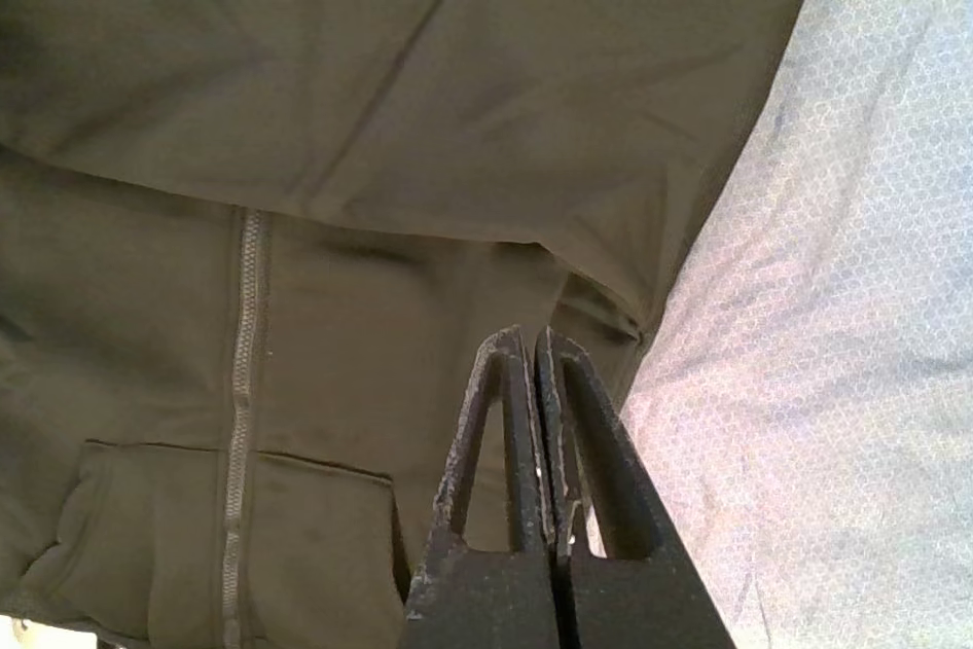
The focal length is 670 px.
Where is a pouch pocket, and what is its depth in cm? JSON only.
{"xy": [123, 577], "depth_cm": 41.1}
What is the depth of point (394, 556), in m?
0.401
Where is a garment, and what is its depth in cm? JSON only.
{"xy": [251, 196], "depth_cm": 33.6}
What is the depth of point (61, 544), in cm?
39.9
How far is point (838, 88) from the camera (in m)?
0.344
